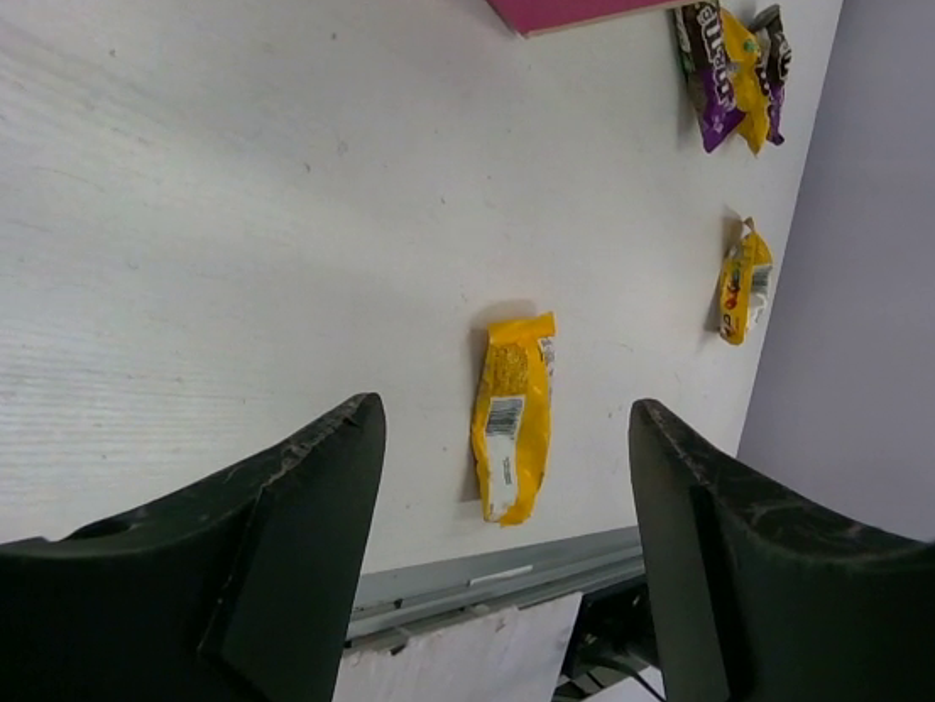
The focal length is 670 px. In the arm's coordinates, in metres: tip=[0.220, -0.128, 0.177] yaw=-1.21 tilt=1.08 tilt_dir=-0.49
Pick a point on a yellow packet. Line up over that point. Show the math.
Yellow packet: at (513, 418)
Where the gripper would land: (155, 316)
Gap right in the picture ≈ 0.186 m
Gap up in the picture ≈ -0.097 m
Picture right, in the arm's axes = (cos(yaw), sin(yaw)) = (cos(-1.21), sin(-1.21)) = (0.353, -0.936)
Picture up, in the arm's axes = (-sin(yaw), cos(yaw)) = (0.936, 0.353)
Move = gap right × picture right + gap up × picture up = 0.186 × (0.353, -0.936) + (-0.097) × (0.936, 0.353) = (-0.025, -0.208) m
New position = tip + move = (0.220, -0.128) + (-0.025, -0.208) = (0.195, -0.336) m
Length of the move = √((-0.025)² + (-0.208)²) = 0.209 m
Lined up already (within 0.02 m)? 0.209 ≥ 0.02, so no
